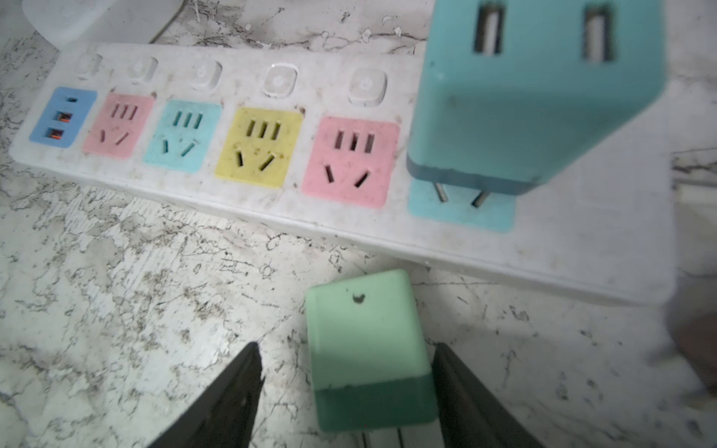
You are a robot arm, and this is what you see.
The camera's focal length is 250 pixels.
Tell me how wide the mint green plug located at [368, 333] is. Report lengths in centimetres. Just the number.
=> 3.9
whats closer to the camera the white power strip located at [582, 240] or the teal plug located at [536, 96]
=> teal plug
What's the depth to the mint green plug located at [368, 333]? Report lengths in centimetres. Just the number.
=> 8.5
